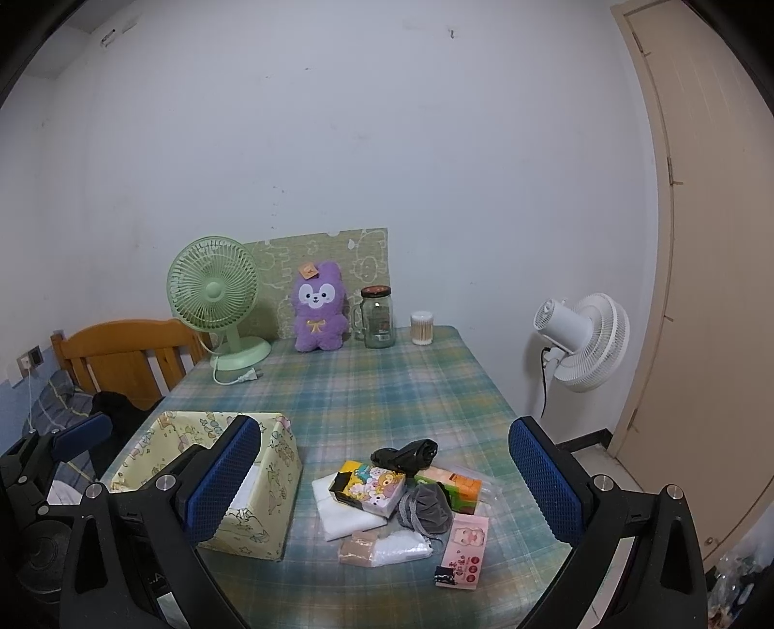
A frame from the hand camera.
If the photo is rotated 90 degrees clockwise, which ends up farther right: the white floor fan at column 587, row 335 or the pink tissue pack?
The white floor fan.
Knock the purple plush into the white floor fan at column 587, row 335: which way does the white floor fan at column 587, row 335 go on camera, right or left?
Right.
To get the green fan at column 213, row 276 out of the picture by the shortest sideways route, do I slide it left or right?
Left.
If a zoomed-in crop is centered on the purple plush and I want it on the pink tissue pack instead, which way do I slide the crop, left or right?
Right.
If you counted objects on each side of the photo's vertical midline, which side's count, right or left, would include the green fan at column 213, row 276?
Left.
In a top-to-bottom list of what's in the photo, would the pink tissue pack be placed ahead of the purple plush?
No.
